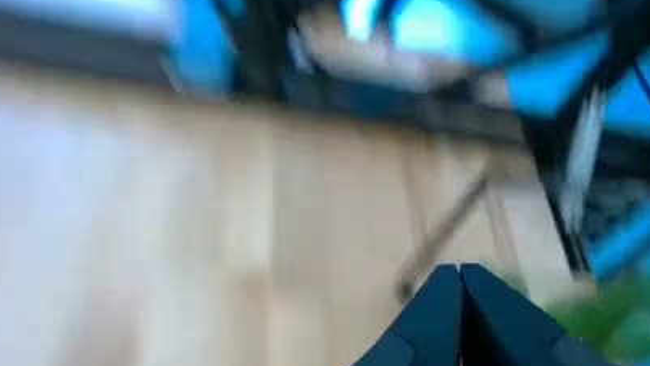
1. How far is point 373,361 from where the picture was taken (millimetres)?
64 mm
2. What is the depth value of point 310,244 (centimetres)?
47.1 cm
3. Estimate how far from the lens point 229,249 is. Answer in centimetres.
44.9 cm
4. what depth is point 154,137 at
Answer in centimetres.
49.4 cm
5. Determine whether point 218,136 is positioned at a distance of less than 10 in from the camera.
No
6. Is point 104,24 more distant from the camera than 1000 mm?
No
